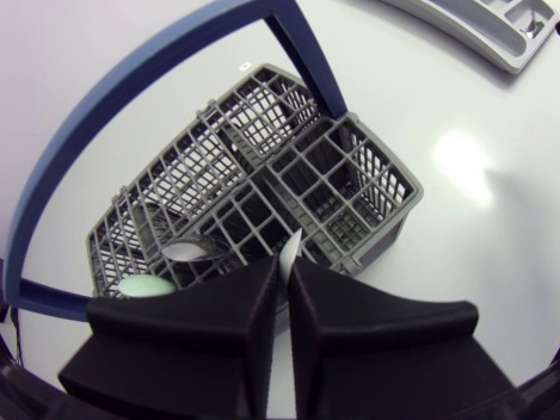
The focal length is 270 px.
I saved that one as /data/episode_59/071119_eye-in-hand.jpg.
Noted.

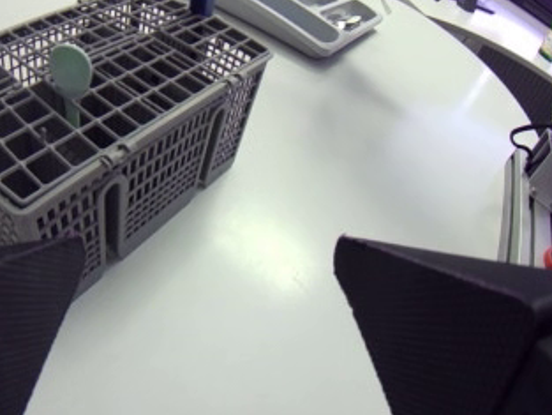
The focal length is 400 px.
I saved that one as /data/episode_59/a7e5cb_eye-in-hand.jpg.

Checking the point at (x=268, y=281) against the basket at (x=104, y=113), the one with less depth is the basket at (x=104, y=113).
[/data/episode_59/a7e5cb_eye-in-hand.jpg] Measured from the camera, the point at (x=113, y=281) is twenty-six centimetres away.
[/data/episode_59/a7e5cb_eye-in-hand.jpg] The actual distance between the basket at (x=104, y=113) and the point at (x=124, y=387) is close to seventeen centimetres.
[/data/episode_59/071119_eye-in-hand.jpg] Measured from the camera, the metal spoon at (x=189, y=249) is fourteen centimetres away.
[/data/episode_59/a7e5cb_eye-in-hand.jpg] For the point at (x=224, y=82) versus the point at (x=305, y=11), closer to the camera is the point at (x=224, y=82).
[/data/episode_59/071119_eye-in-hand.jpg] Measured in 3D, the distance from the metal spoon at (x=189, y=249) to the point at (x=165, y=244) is three centimetres.
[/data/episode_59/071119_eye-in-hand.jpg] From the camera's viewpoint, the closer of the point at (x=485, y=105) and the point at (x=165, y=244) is the point at (x=165, y=244).
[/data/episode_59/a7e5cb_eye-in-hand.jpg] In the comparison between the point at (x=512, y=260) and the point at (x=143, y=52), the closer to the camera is the point at (x=143, y=52).
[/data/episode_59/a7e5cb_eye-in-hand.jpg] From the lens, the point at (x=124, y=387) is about twenty-two centimetres away.
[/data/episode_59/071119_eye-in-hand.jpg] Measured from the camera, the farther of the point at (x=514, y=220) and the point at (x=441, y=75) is the point at (x=441, y=75).
